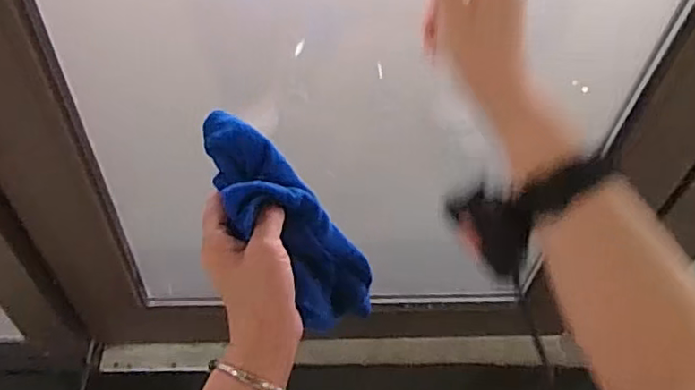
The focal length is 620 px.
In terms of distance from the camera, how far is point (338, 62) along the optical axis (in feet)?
3.88

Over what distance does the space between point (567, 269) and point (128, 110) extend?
0.75 meters

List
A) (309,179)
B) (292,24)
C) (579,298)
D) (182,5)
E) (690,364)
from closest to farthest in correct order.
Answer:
1. (690,364)
2. (579,298)
3. (182,5)
4. (292,24)
5. (309,179)

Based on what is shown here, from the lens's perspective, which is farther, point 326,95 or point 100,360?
point 326,95

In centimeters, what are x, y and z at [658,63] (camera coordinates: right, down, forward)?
(28.7, -12.2, 57.0)

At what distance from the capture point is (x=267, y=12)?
1.04 m

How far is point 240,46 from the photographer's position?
1019 mm

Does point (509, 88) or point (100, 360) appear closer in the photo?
point (509, 88)

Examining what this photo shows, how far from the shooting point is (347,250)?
477 mm

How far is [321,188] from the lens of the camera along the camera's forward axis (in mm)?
1246

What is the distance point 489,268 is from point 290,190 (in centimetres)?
14.9

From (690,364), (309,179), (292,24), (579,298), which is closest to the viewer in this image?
(690,364)

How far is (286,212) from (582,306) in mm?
208

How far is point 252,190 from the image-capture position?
0.43 metres

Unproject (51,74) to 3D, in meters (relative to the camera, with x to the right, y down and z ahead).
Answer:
(-0.260, -0.106, 0.543)

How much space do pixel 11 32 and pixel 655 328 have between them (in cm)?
50.8

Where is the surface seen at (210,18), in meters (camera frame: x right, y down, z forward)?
(-0.217, -0.280, 0.977)

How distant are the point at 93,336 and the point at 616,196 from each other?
34.57 inches

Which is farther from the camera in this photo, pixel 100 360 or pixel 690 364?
pixel 100 360

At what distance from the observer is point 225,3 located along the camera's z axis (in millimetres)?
986

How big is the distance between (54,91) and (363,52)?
2.351ft

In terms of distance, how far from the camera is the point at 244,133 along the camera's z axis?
44.4 cm

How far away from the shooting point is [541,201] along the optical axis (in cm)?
39.0
